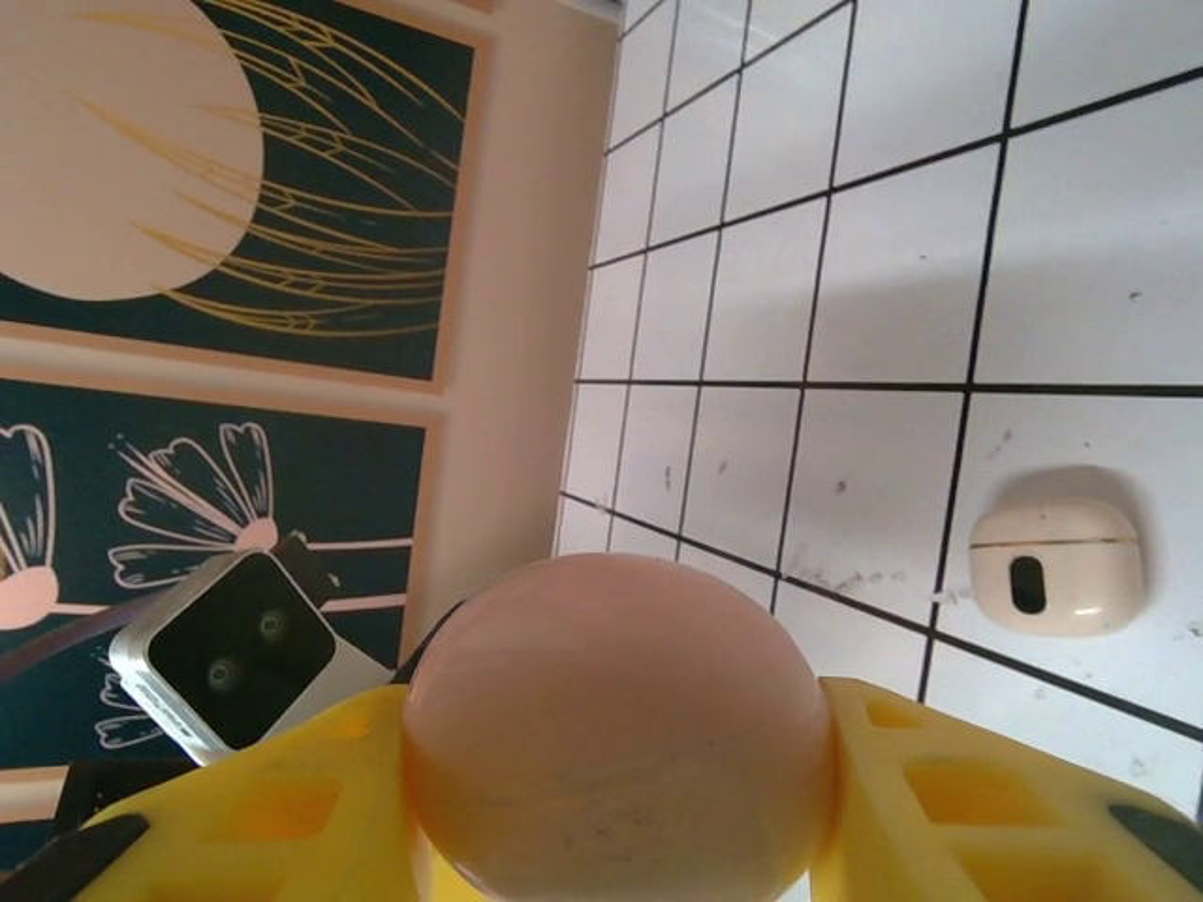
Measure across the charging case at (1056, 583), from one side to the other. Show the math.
Physical size ≈ 4.3 cm
Edges: (1056, 498), (1056, 634)
Apparent size = 634 - 498 = 136 px
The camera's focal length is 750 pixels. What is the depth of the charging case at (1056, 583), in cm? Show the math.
Depth = focal length * physical size / apparent size = 750 * 4.3 / 136 = 23.7 cm
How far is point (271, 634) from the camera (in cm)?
20.1
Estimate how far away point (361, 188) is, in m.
0.648
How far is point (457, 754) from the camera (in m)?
0.074
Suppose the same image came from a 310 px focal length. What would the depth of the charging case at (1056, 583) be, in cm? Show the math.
Depth = focal length * physical size / apparent size = 310 * 4.3 / 136 = 9.8 cm
